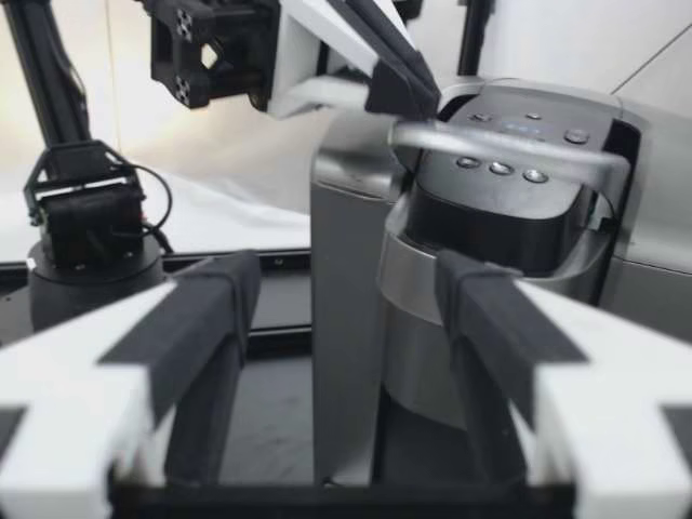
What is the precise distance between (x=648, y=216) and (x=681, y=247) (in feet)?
0.073

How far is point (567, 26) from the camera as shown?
76.5cm

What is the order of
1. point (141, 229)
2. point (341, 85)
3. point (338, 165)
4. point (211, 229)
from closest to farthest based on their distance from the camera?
1. point (341, 85)
2. point (338, 165)
3. point (141, 229)
4. point (211, 229)

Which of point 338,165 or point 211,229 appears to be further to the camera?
point 211,229

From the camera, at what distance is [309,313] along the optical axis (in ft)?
2.350

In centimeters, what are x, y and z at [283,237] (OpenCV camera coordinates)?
(-7.4, -4.1, 86.7)

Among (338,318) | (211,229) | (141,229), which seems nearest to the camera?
(338,318)

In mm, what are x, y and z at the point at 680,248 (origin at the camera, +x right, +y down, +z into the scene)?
(167, -11, 341)

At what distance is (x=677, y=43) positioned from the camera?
2.444ft

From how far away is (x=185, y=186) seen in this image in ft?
3.039

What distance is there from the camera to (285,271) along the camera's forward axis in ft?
2.584

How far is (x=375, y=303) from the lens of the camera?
0.410 m

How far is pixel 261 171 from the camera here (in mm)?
907

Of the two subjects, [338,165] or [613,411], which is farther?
[338,165]

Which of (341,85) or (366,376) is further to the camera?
(366,376)

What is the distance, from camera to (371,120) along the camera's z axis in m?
0.410

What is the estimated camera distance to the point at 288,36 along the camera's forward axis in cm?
30.9

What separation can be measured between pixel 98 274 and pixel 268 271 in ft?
0.768

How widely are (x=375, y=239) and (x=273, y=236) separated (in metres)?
0.491

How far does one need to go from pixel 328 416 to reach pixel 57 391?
0.419 metres

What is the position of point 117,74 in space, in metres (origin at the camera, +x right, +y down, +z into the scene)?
(-0.288, -0.250, 0.879)

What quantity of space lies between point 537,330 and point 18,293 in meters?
0.677
